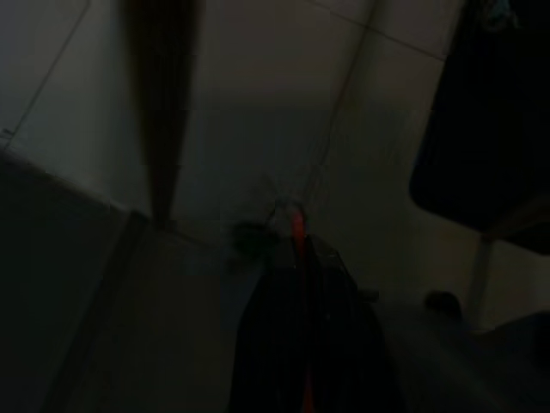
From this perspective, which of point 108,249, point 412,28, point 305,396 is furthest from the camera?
point 412,28

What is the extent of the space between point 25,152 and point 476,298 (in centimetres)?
97.4

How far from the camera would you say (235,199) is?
68.5 cm

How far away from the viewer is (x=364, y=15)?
31.07 inches

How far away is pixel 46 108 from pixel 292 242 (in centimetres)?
81.4

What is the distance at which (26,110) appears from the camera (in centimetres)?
71.2

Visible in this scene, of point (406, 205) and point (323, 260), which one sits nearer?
point (323, 260)

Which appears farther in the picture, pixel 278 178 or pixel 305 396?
pixel 278 178

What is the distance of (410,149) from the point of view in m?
0.743

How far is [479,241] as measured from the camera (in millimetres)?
721

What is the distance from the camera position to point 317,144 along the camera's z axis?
72.4 cm

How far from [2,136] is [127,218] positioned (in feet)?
1.200

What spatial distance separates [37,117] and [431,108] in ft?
2.793

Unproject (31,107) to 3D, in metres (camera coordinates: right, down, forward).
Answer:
(-0.513, -0.209, 0.714)

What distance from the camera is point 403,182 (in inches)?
28.65

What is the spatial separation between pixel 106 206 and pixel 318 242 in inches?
20.32

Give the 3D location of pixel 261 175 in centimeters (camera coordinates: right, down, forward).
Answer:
(-2.7, -6.5, 70.0)

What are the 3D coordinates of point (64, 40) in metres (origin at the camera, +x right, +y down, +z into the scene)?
(-0.461, -0.365, 0.741)

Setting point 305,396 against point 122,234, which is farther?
point 122,234

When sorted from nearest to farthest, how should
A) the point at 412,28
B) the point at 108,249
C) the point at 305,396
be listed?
the point at 305,396 → the point at 108,249 → the point at 412,28

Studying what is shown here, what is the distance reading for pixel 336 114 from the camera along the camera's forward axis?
0.741 m

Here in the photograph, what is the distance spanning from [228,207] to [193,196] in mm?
71

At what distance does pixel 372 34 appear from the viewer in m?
0.783
